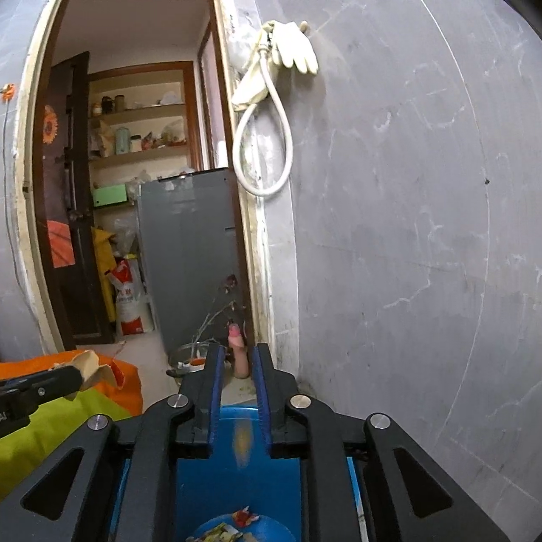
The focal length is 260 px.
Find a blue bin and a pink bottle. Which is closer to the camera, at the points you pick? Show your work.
Blue bin: pixel (213, 487), depth ≈ 33.9 cm
Pink bottle: pixel (241, 371), depth ≈ 103.6 cm
Depths: 33.9 < 103.6
Answer: blue bin
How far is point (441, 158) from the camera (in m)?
0.27
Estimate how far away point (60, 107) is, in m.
1.09
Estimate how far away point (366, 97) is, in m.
0.37
